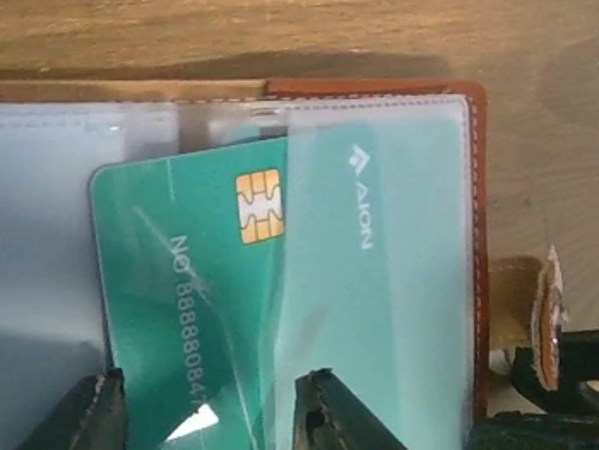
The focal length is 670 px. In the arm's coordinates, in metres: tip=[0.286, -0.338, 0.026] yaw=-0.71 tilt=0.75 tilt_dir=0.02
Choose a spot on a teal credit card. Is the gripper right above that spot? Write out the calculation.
Teal credit card: at (264, 262)
Where the gripper would land: (186, 407)
Offset right in the picture ≈ 0.014 m
Offset up in the picture ≈ 0.021 m
Picture right, in the arm's axes = (cos(yaw), sin(yaw)) = (cos(-0.71), sin(-0.71)) = (0.758, -0.652)
Picture up, in the arm's axes = (-sin(yaw), cos(yaw)) = (0.652, 0.758)
Move = offset right * picture right + offset up * picture up = 0.014 * (0.758, -0.652) + 0.021 * (0.652, 0.758) = (0.024, 0.007) m
Goal = tip + move = (0.286, -0.338) + (0.024, 0.007) = (0.310, -0.331) m
Distance to move = sqrt(0.024^2 + 0.007^2) = 0.025 m
Lined up (within 0.02 m)? 0.025 >= 0.02, so no
